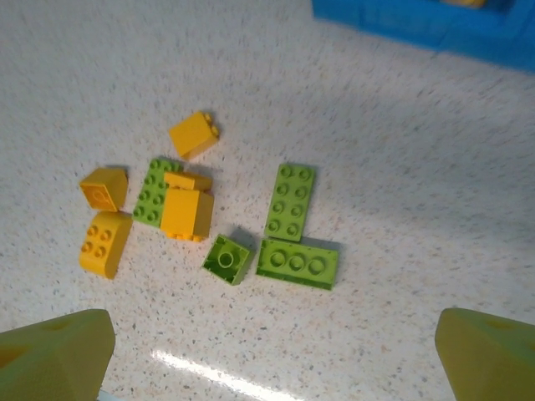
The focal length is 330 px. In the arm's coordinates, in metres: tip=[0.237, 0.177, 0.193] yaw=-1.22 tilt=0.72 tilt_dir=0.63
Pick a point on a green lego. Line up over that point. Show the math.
Green lego: pixel (149, 206)
Where the gripper would land: (326, 294)
Offset right in the picture ≈ -0.162 m
Offset up in the picture ≈ 0.082 m
Picture right, in the arm's axes = (cos(yaw), sin(yaw)) = (cos(-1.22), sin(-1.22)) = (0.344, -0.939)
Picture up, in the arm's axes = (-sin(yaw), cos(yaw)) = (0.939, 0.344)
Move = offset right × picture right + offset up × picture up = -0.162 × (0.344, -0.939) + 0.082 × (0.939, 0.344) = (0.021, 0.180) m
Target = tip + move = (0.237, 0.177) + (0.021, 0.180) = (0.258, 0.357) m
Length of the move = √(0.021² + 0.180²) = 0.181 m
Lined up already (within 0.02 m)? 0.181 ≥ 0.02, so no
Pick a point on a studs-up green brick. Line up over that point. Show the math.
Studs-up green brick: pixel (288, 208)
Where the gripper would land: (326, 294)
Offset right in the picture ≈ -0.027 m
Offset up in the picture ≈ 0.072 m
Picture right, in the arm's axes = (cos(yaw), sin(yaw)) = (cos(-1.22), sin(-1.22)) = (0.344, -0.939)
Picture up, in the arm's axes = (-sin(yaw), cos(yaw)) = (0.939, 0.344)
Move = offset right × picture right + offset up × picture up = -0.027 × (0.344, -0.939) + 0.072 × (0.939, 0.344) = (0.058, 0.050) m
Target = tip + move = (0.237, 0.177) + (0.058, 0.050) = (0.295, 0.227) m
Length of the move = √(0.058² + 0.050²) = 0.077 m
Lined up already (within 0.02 m)? 0.077 ≥ 0.02, so no
